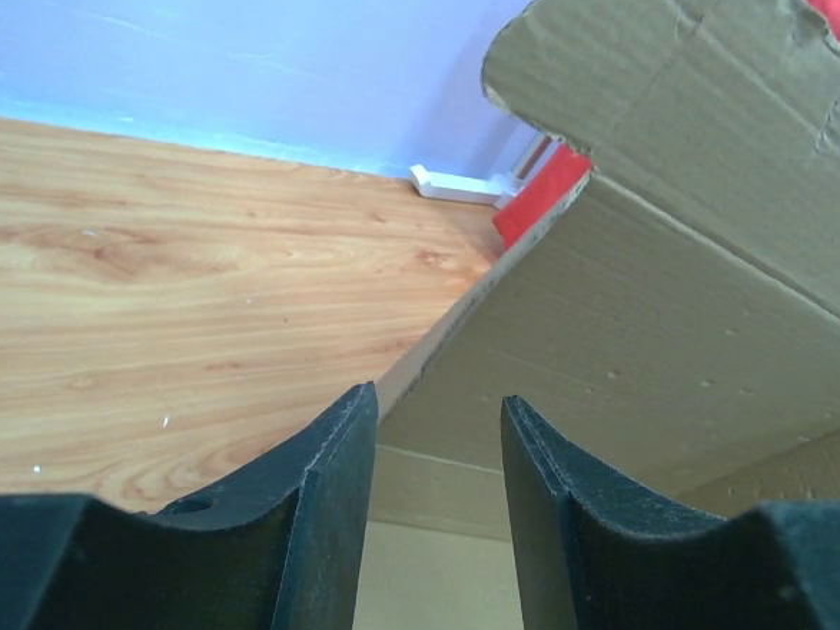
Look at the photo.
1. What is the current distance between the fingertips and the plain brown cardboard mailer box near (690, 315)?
around 10.3 cm
